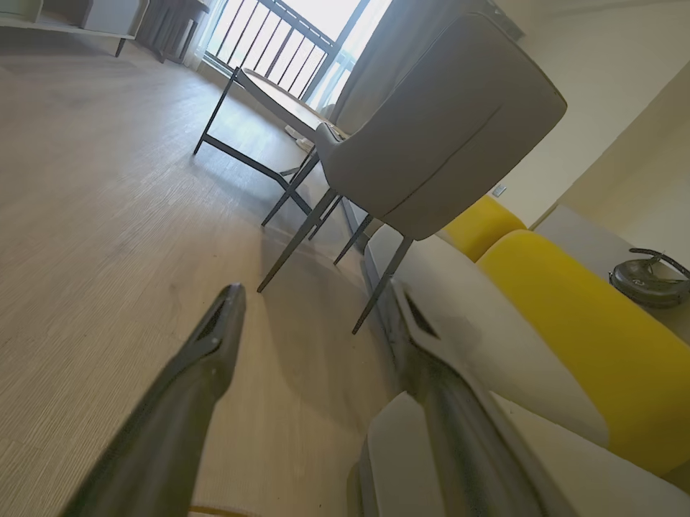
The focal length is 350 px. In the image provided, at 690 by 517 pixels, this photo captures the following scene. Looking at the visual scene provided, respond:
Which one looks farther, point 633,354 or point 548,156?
point 548,156

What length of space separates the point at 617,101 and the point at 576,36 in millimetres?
1187

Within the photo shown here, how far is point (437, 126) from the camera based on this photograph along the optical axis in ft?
2.94

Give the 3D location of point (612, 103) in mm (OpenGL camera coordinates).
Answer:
(1793, 1043, -2372)

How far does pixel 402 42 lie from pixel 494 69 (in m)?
3.00

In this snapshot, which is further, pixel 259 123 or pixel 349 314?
pixel 259 123

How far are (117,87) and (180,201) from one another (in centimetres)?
109.3

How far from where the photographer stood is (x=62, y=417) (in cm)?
53.7

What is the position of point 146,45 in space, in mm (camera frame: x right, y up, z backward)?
(-1818, 1954, -3007)

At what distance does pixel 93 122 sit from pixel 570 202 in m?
2.72

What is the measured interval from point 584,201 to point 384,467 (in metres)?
2.41

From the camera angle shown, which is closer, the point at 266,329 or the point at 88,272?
the point at 88,272

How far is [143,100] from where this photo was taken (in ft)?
6.26

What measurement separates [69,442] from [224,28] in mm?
4046

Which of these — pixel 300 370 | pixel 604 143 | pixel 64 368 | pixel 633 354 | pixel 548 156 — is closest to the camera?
pixel 64 368

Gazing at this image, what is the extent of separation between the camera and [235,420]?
2.394 ft

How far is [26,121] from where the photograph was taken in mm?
1088

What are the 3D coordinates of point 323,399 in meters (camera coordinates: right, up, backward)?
(-0.060, -0.373, -0.940)

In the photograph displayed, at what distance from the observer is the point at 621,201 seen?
2.38 metres

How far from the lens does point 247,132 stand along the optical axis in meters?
2.65

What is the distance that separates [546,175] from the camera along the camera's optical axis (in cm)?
250.0

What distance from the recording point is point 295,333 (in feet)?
3.56

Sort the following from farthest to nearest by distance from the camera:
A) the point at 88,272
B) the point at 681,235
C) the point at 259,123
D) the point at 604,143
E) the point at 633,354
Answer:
1. the point at 259,123
2. the point at 604,143
3. the point at 681,235
4. the point at 633,354
5. the point at 88,272
